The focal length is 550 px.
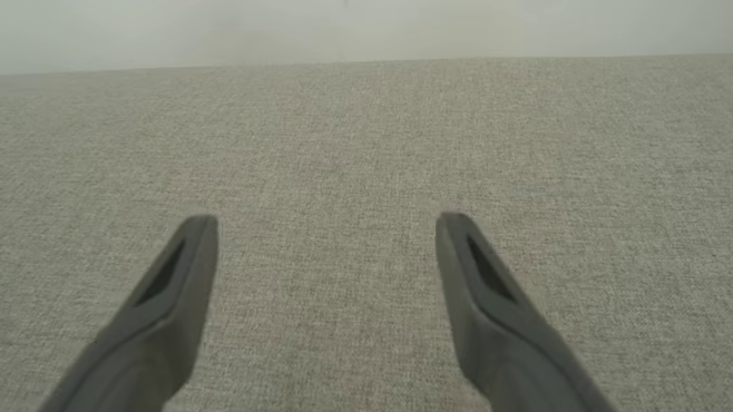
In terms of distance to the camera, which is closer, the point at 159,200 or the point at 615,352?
the point at 615,352

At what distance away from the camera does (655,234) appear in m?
0.202

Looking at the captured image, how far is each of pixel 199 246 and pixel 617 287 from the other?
14.3 cm

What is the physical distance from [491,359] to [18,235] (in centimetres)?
21.5

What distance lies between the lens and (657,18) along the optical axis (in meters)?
0.462

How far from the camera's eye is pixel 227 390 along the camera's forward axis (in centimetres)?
16.3

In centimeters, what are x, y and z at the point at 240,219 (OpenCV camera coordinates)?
(-5.1, 0.6, 22.0)

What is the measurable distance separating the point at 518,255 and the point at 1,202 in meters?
0.225

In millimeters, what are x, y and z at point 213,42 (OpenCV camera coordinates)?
(-150, -161, 523)

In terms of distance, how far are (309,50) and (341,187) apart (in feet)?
1.049

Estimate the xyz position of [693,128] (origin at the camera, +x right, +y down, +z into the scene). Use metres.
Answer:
(0.154, -0.037, 0.258)

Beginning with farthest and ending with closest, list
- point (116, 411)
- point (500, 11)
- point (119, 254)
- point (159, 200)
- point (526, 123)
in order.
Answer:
1. point (500, 11)
2. point (526, 123)
3. point (159, 200)
4. point (119, 254)
5. point (116, 411)

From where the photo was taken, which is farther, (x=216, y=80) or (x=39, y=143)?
(x=216, y=80)

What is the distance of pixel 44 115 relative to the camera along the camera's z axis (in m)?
0.315

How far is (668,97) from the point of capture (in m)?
0.289

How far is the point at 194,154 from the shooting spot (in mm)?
263

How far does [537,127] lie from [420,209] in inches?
3.37

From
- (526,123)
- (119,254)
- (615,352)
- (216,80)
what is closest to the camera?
(615,352)

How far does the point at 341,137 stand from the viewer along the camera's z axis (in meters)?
0.267

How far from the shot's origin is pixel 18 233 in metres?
0.223

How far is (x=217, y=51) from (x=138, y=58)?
0.287 feet

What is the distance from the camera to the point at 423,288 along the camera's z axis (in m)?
0.187

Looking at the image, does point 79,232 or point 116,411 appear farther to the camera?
point 79,232
